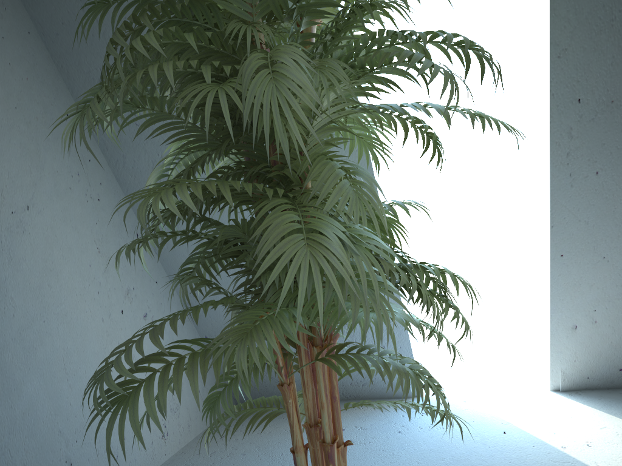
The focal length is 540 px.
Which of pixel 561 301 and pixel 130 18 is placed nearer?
pixel 130 18

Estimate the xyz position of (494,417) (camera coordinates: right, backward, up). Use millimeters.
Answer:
(861, -2534, -870)

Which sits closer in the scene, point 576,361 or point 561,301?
point 561,301

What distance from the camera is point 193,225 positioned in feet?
3.97

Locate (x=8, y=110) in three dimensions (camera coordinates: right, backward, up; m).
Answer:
(-1.03, -1.83, 0.42)

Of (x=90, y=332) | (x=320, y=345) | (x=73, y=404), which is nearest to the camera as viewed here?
(x=320, y=345)

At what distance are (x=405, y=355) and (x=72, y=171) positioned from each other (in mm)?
1814

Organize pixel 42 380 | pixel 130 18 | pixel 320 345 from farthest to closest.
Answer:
1. pixel 42 380
2. pixel 320 345
3. pixel 130 18

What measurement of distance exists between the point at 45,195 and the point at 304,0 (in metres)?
1.30

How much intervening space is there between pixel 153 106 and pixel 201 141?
18 cm

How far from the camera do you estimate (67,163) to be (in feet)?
6.84

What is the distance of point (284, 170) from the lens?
3.51ft

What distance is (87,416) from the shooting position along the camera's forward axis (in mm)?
2018

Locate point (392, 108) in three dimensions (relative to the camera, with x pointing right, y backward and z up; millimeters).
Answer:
(190, -1264, 293)

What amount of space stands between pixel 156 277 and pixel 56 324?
0.70 m

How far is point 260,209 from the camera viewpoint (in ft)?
3.85

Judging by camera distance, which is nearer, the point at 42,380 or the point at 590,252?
the point at 42,380

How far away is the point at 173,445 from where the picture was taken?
2.56 m

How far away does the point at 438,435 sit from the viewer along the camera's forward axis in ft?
7.86

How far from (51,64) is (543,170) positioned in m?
1.98

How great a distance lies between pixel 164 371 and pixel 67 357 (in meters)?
1.25

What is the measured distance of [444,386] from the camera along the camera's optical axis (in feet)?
10.1

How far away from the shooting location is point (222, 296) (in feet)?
8.95
